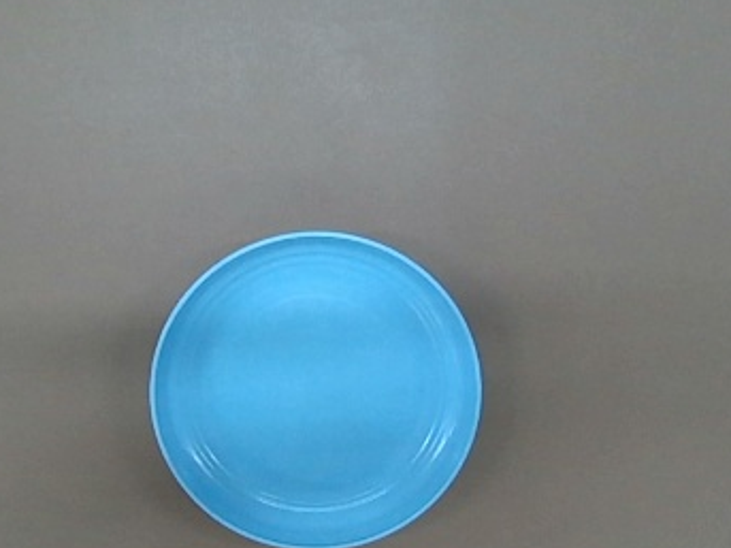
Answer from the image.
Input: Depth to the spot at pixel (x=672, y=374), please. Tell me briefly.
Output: Roughly 0.531 m.
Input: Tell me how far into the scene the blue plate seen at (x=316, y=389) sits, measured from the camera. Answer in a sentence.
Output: The blue plate seen at (x=316, y=389) sits about 0.508 m away.
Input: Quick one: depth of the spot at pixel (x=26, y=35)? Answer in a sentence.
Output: It's about 0.472 m away.
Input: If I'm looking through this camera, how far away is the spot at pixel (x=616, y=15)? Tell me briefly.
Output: Depth: 0.501 m.
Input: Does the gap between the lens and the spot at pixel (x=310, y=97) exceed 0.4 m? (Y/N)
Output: Y
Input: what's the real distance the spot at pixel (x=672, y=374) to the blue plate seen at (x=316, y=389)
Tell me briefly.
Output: Roughly 0.223 m in a straight line.
